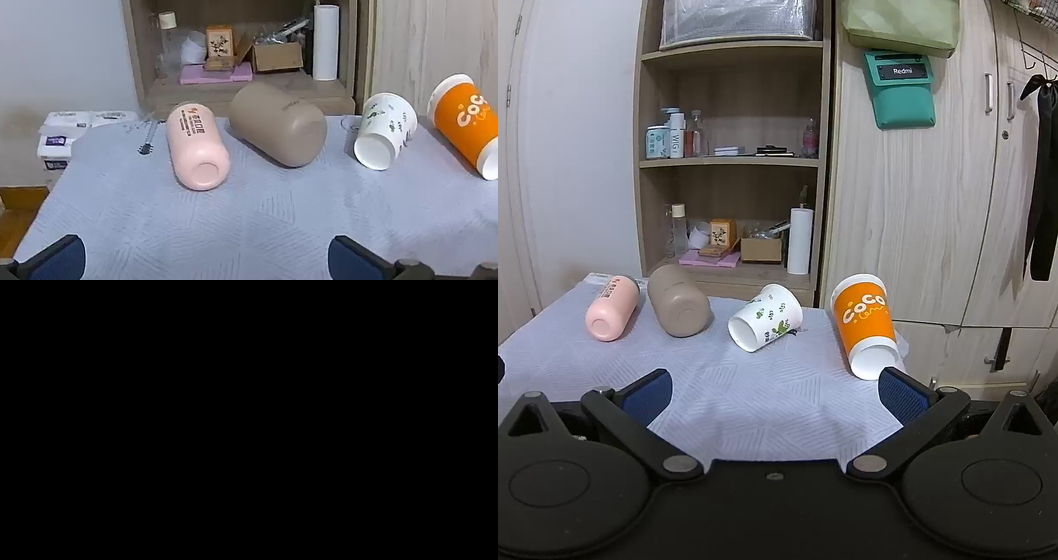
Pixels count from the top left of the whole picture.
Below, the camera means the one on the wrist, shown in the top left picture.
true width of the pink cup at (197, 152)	6 cm
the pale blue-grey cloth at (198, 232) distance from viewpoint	36 cm
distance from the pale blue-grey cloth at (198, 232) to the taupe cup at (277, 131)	14 cm
